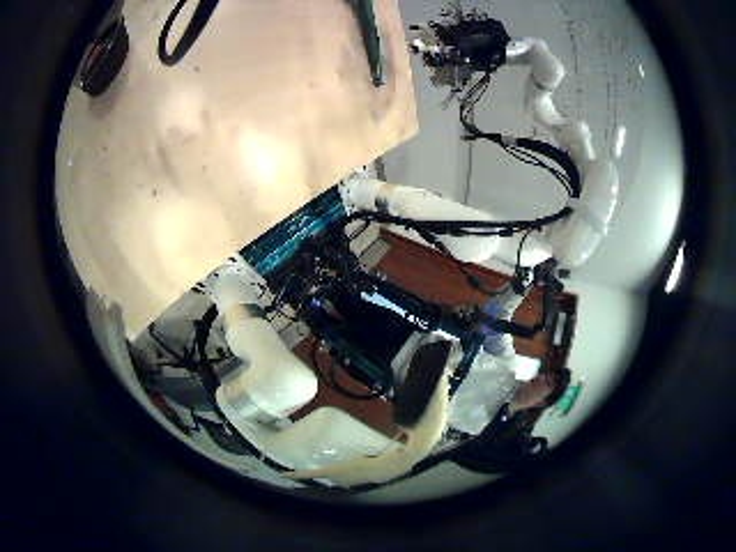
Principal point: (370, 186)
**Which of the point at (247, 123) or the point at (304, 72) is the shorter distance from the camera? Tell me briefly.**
The point at (247, 123), it seems.

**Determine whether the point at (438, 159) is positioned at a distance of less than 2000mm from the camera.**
Yes

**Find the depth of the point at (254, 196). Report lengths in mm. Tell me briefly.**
The camera is 303mm from the point at (254, 196).

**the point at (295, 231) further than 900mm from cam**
No

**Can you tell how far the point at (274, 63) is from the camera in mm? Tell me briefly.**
About 268mm.

